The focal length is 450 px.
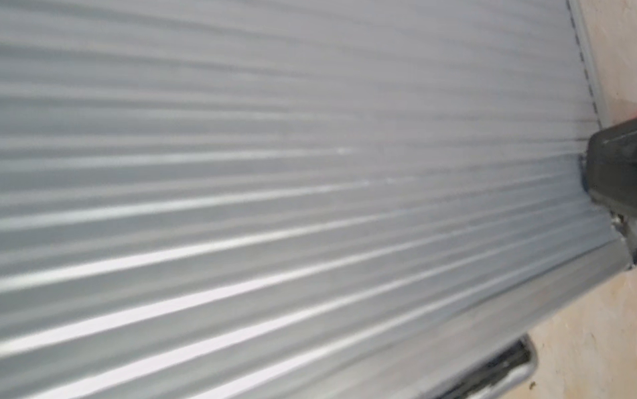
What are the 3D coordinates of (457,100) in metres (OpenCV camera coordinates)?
(0.027, -0.018, 0.084)

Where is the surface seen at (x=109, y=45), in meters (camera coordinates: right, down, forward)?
(-0.025, -0.018, 0.061)

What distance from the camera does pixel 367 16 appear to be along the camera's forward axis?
7.9cm

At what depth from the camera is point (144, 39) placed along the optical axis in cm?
6.3

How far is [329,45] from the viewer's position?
7.4cm

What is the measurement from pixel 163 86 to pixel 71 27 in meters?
0.012

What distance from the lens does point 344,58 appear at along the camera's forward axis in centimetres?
7.5

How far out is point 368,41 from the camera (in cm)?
7.8

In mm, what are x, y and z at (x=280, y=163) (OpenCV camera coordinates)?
(-5, -5, 66)

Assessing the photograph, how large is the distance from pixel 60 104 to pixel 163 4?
0.059 feet

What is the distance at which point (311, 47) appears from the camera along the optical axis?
2.86 inches

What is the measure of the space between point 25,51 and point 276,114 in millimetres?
29

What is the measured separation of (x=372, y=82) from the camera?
0.076 m

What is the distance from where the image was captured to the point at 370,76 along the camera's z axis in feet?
0.250

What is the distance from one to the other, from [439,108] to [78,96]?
56mm

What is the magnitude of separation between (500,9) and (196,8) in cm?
6.7

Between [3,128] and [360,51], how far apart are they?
1.93 inches

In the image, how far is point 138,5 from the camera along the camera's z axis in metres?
0.064
